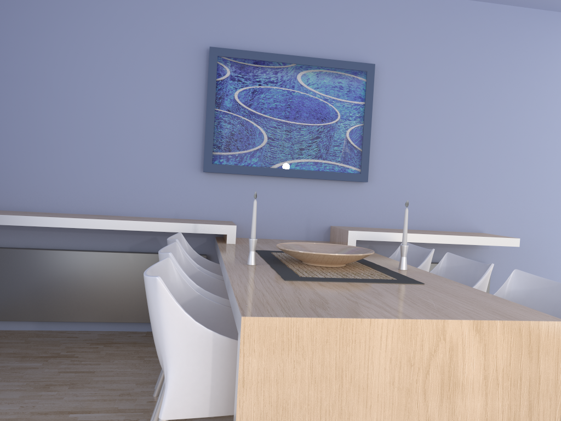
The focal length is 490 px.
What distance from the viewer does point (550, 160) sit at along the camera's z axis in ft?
13.3

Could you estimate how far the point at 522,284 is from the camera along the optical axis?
81.6 inches

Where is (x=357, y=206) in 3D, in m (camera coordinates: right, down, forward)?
(0.60, -0.03, 3.80)

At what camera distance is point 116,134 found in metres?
3.49

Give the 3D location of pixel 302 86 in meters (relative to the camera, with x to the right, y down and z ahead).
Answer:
(0.16, -0.93, 3.62)

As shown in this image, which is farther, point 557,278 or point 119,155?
point 557,278

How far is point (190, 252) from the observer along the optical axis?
302cm

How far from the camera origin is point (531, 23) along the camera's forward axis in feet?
13.1

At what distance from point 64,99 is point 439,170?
2.88m

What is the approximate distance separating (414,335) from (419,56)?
2.98 meters

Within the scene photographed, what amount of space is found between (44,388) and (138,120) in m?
1.87

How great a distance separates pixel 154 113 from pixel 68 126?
0.60 m

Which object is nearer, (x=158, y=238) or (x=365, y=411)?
(x=365, y=411)

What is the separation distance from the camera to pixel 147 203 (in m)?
3.54

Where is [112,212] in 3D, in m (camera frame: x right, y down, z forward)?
(-1.21, 0.02, 3.50)

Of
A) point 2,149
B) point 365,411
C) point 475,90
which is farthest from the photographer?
point 475,90

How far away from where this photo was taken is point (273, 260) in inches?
97.1

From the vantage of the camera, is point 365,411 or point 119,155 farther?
point 119,155

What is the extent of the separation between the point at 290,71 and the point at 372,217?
129 cm

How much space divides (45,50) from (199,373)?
286cm

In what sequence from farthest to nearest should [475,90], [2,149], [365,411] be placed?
[475,90], [2,149], [365,411]

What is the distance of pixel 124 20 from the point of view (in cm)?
347

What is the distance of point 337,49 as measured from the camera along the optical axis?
372cm
